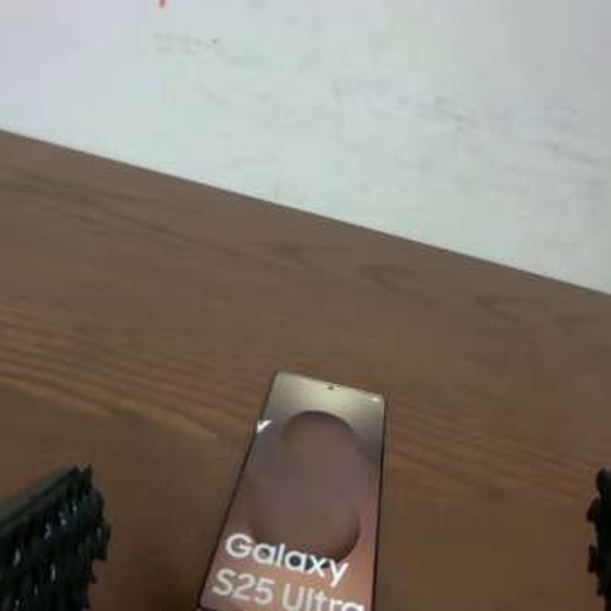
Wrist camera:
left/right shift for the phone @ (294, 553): left by 2.9 centimetres
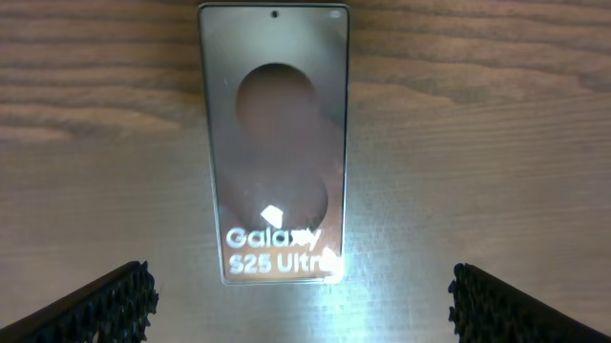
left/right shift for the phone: left by 1.7 centimetres
